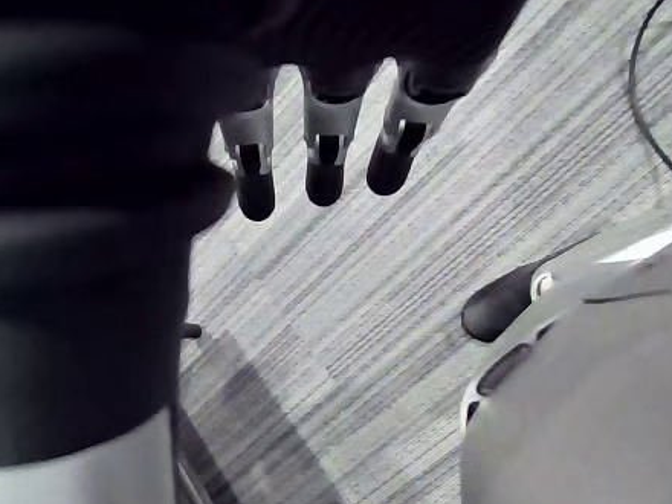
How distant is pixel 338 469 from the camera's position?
655 mm

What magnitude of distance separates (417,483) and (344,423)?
12.3cm

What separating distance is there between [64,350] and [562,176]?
25.64 inches

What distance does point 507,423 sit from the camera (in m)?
0.16

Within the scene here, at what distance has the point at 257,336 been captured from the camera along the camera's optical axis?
0.73m

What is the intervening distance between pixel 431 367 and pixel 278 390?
236mm

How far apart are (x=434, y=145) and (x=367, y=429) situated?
0.41 m

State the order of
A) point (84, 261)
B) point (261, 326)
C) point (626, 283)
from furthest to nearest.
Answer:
point (261, 326), point (626, 283), point (84, 261)

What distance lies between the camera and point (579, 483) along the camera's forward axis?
12.2 cm

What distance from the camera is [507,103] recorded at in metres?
0.65

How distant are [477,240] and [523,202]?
0.07 meters

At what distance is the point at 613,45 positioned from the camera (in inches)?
24.48

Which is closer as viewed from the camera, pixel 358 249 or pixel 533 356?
pixel 533 356

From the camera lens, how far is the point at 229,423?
731mm

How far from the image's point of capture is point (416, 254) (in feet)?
2.17

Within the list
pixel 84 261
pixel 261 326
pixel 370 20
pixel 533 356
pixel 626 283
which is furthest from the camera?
pixel 261 326

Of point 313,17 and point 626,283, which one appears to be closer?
point 313,17

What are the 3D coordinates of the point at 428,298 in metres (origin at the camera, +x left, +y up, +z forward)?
(-0.123, -0.064, 0.648)

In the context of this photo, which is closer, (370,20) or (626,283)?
(370,20)

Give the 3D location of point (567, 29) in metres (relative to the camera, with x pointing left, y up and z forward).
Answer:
(-0.278, 0.269, 0.641)

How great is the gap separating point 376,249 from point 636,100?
0.34m

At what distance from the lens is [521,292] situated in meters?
0.58

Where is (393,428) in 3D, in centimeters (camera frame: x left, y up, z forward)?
(-7.9, -24.4, 63.7)
